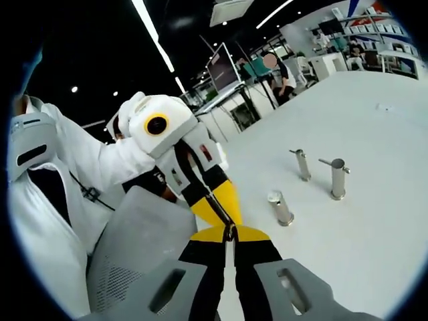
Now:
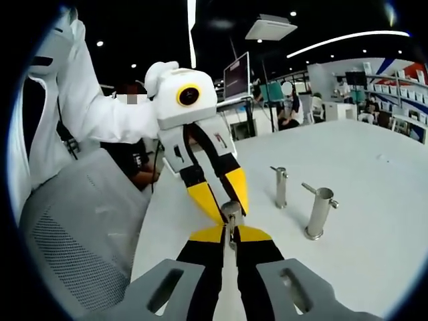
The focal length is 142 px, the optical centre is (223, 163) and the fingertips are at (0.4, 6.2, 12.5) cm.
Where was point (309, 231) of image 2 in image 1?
[334, 194]
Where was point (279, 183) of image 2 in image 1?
[300, 162]
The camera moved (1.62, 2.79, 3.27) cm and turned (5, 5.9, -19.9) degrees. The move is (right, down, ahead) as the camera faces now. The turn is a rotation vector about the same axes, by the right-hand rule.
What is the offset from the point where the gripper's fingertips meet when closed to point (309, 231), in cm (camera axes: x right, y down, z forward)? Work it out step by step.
In image 1: (334, 194)
Lens distortion: too large to triangulate
Depth ≈ 13.2 cm
Right of the camera ≈ 10.2 cm
Down from the camera ≈ 8.1 cm
Offset = (right, down, depth) − fingertips = (10.2, 8.1, 13.2) − (0.4, 6.2, 12.5) = (9.8, 1.9, 0.7) cm
Between the fingers? no
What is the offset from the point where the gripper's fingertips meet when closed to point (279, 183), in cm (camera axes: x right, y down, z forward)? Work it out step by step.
In image 1: (300, 162)
Lens distortion: too large to triangulate
Depth ≈ 17.9 cm
Right of the camera ≈ 7.5 cm
Down from the camera ≈ 2.7 cm
Offset = (right, down, depth) − fingertips = (7.5, 2.7, 17.9) − (0.4, 6.2, 12.5) = (7.1, -3.5, 5.4) cm
Between the fingers? no
